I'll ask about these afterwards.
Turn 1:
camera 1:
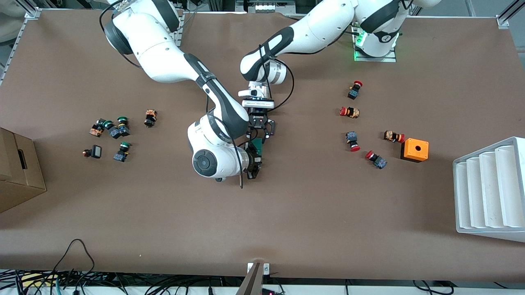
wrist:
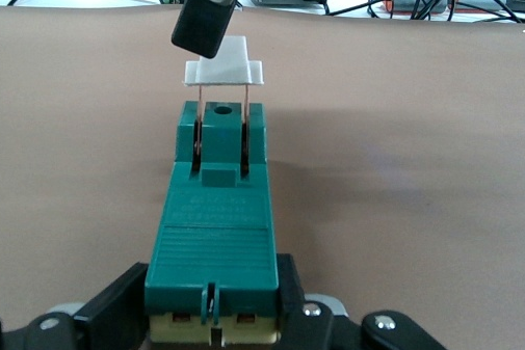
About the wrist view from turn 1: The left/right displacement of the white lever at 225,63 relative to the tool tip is 0.4 centimetres to the right.
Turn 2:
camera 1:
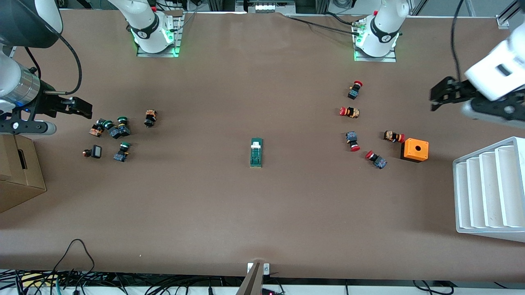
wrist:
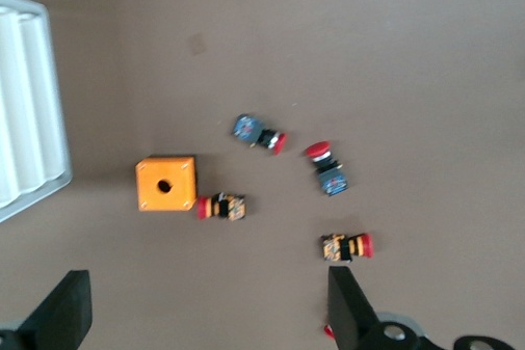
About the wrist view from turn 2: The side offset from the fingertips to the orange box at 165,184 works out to 9.7 centimetres to the left.
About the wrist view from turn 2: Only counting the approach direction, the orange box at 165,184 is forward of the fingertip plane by 43.2 centimetres.
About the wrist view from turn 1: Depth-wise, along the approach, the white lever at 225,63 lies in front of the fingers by 4.5 centimetres.
